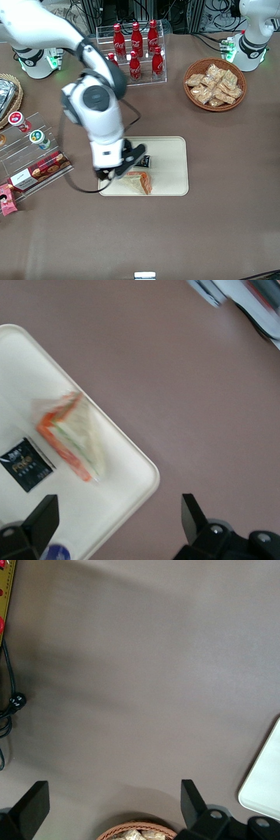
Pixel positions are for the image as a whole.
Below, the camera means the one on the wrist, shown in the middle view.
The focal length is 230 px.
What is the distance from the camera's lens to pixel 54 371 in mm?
383

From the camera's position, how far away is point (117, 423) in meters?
0.399

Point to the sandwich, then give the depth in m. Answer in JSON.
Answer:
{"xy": [70, 434], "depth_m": 0.296}

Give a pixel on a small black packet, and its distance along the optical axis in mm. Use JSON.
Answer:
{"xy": [25, 463], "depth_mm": 346}

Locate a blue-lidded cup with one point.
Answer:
[58,552]

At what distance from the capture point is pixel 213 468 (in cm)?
42.2

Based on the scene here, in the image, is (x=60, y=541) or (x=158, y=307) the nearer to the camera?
(x=60, y=541)

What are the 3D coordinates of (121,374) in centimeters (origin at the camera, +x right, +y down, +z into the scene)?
(-3.4, -8.2, 40.1)

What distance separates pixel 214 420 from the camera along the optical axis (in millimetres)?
424

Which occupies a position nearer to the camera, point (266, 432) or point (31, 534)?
point (31, 534)

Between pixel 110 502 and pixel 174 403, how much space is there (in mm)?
210

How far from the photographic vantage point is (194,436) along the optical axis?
1.372 feet

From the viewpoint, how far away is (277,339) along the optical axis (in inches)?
17.49

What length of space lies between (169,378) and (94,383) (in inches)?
5.28

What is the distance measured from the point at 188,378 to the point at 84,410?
0.199 metres

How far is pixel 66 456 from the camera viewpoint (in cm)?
33.1

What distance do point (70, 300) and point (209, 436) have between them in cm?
35.0

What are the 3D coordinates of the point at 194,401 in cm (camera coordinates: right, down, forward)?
(10.1, -3.4, 41.9)

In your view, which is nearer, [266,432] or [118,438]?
[118,438]

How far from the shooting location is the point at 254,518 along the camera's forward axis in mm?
431
